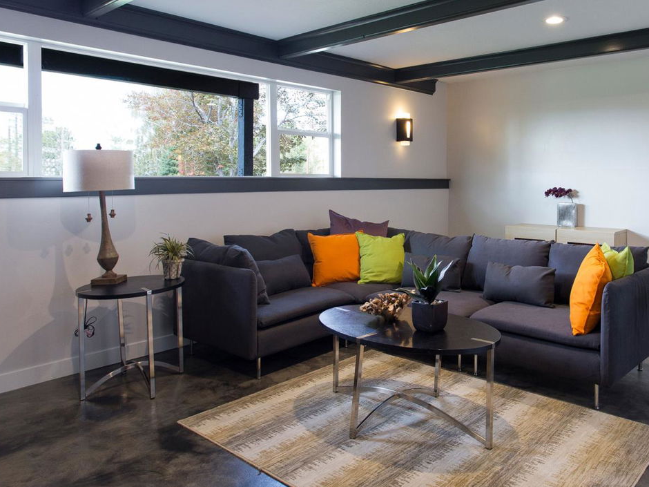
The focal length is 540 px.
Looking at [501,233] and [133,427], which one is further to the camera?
[501,233]

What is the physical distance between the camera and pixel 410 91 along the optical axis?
635cm

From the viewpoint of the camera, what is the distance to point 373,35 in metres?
4.19

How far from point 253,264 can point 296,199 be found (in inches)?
62.6

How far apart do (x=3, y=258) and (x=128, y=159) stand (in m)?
0.99

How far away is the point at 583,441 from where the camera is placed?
8.53 ft

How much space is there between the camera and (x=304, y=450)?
2745 millimetres

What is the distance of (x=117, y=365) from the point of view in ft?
14.0

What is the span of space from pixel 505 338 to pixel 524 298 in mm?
465

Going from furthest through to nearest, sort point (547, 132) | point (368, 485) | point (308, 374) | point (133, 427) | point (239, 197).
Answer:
point (547, 132) > point (239, 197) > point (308, 374) > point (133, 427) > point (368, 485)

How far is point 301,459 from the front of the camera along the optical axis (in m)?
2.66

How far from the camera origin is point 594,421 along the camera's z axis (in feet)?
9.20

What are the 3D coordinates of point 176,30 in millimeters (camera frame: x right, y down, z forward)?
(-1113, -1654, 4323)

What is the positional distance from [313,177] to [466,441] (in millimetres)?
3225

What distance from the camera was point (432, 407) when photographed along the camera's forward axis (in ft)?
9.08

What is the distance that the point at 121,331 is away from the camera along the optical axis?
4.03m

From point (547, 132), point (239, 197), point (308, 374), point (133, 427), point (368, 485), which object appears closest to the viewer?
point (368, 485)

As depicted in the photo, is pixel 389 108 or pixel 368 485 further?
pixel 389 108

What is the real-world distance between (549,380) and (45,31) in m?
4.03

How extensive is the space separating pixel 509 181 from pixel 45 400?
16.3ft

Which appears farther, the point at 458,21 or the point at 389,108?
the point at 389,108

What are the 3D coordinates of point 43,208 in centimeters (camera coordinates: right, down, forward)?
(-181, -24, 388)

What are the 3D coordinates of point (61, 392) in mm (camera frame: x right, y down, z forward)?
(-1616, 927, 3758)
